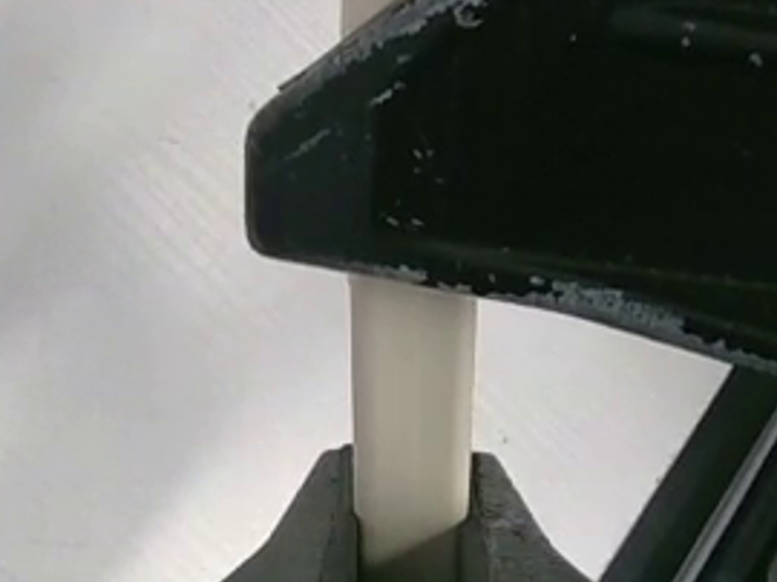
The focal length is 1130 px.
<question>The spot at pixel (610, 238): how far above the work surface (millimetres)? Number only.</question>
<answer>241</answer>
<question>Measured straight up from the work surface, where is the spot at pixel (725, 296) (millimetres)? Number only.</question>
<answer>245</answer>
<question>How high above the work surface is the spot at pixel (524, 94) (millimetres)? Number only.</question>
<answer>243</answer>
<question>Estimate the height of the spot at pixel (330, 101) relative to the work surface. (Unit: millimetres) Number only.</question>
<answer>231</answer>
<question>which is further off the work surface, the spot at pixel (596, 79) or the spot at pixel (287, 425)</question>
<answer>spot at pixel (596, 79)</answer>
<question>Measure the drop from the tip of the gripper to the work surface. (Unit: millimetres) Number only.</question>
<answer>182</answer>
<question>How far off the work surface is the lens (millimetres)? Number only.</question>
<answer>316</answer>
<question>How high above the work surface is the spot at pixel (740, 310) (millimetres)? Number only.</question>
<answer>246</answer>
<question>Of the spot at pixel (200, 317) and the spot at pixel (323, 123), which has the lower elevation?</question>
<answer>spot at pixel (200, 317)</answer>
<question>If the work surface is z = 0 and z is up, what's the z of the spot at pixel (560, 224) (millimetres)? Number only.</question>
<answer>239</answer>
